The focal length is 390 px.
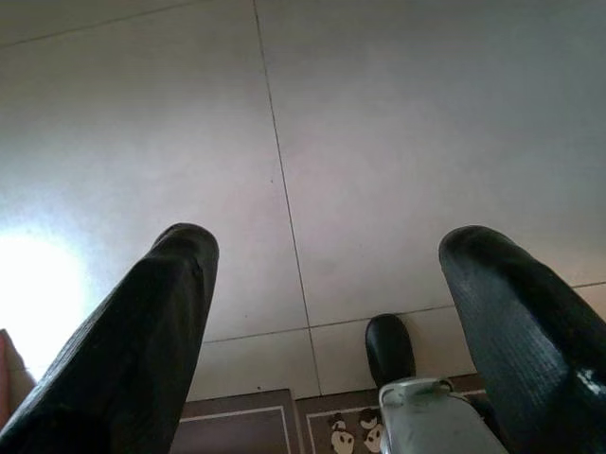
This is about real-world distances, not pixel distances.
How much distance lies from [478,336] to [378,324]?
0.548 metres

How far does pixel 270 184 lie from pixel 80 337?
22.62 inches

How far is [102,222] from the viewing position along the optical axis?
65.3 cm

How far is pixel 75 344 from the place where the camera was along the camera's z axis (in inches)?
2.37

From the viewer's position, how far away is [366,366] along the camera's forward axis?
0.623 metres

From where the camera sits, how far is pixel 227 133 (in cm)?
63.2

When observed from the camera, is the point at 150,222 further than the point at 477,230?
Yes

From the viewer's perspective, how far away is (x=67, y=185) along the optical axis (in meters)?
0.660

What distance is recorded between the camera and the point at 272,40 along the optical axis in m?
0.625

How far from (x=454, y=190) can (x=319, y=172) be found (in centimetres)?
21.5

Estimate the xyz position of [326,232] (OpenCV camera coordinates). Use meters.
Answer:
(0.031, 0.008, 0.625)

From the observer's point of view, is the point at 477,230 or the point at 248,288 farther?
the point at 248,288

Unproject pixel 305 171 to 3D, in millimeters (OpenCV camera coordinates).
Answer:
(-2, -89, 624)

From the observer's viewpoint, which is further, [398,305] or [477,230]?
[398,305]

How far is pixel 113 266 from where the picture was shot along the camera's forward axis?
0.651 m

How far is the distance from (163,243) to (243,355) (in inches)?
23.27

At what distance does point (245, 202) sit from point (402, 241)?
0.854 feet

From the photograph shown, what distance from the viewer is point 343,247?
0.624 m

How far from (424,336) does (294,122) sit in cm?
40.2

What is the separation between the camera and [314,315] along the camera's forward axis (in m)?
0.630

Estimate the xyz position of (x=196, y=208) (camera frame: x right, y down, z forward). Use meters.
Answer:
(-0.182, -0.030, 0.637)
